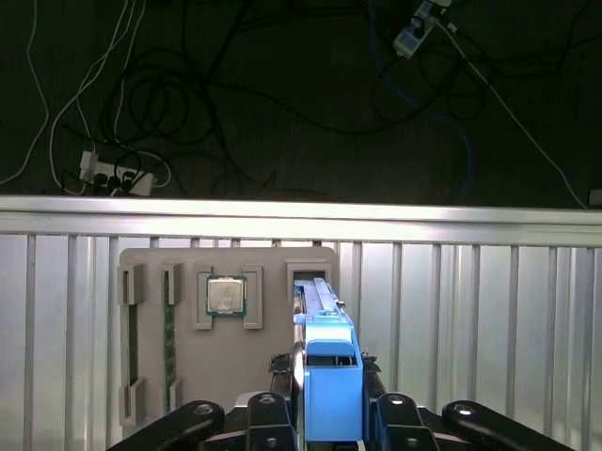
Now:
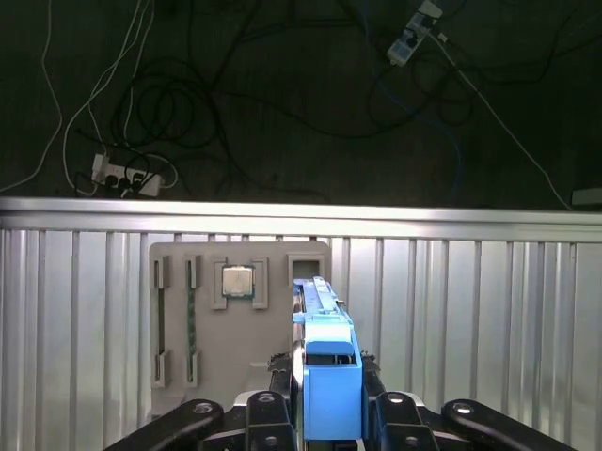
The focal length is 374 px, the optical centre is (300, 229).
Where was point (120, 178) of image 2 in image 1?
[110, 176]
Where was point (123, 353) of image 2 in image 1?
[89, 382]
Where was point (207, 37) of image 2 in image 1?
[202, 27]
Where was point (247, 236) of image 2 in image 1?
[238, 240]
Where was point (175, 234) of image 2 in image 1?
[151, 238]
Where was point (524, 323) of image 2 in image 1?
[570, 345]
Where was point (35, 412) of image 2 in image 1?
out of view
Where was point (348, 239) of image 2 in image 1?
[359, 244]
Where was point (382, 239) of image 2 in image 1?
[400, 244]
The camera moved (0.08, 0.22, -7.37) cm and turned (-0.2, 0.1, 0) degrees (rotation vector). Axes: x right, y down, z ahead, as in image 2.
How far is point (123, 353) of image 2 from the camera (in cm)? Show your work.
In image 1: (89, 382)
Lens distortion: small
With the camera's turn undone = (89, 382) rotated by (0.2, -0.1, 0) degrees = (88, 381)
Parallax in x = 88 - 123 = -35 px
Pixels from centre = 88 - 300 = -212 px
Depth = (focal length * move right - pixels from centre * move ahead) / parallax = (374 * 0.08 - (-212) * (-7.37)) / (-35) = (29.92 - 1562.44) / (-35) = -1532.52 / (-35) = 43.8 cm
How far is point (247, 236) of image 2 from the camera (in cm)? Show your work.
In image 1: (238, 240)
Lens distortion: small
With the camera's turn undone = (238, 240) rotated by (0.2, -0.1, 0) degrees = (237, 239)
Parallax in x = 237 - 247 = -10 px
Pixels from centre = 237 - 300 = -63 px
Depth = (focal length * move right - pixels from centre * move ahead) / parallax = (374 * 0.08 - (-63) * (-7.37)) / (-10) = (29.92 - 464.31) / (-10) = -434.39 / (-10) = 43.4 cm
